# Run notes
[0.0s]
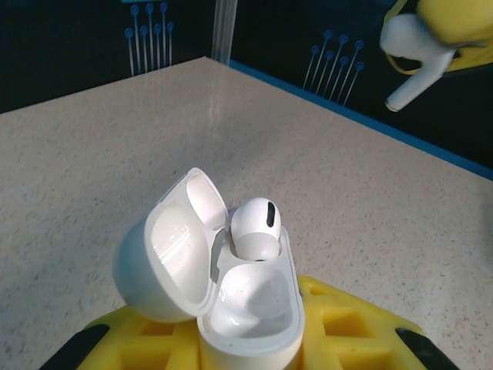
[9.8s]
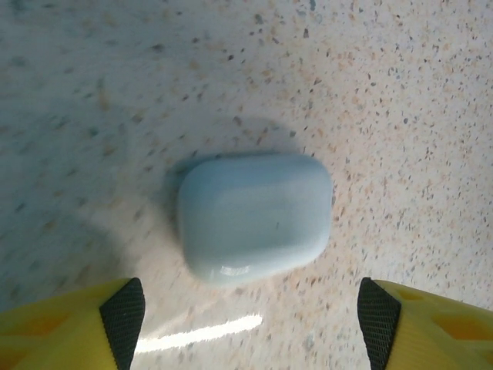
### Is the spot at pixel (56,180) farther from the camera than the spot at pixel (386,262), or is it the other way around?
The spot at pixel (386,262).

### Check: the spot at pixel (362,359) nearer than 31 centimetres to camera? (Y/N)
Y.

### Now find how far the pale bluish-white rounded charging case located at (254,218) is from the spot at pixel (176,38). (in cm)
6.4 centimetres.

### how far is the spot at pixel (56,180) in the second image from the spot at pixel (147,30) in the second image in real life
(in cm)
5.3 centimetres.

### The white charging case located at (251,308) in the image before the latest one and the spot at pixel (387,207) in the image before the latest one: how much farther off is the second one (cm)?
37.8 centimetres.

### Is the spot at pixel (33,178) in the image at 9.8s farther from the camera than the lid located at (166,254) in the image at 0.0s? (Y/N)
Y.

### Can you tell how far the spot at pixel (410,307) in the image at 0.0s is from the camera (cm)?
32.1 centimetres.

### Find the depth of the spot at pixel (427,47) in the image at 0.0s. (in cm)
9.4 centimetres.

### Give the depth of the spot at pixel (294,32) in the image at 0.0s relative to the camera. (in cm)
69.9 centimetres.

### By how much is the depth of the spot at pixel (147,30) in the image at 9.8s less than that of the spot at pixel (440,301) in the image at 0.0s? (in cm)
24.1 centimetres.

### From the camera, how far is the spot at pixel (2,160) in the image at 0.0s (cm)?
38.8 centimetres.

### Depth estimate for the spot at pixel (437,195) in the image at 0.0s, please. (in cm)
48.5 centimetres.

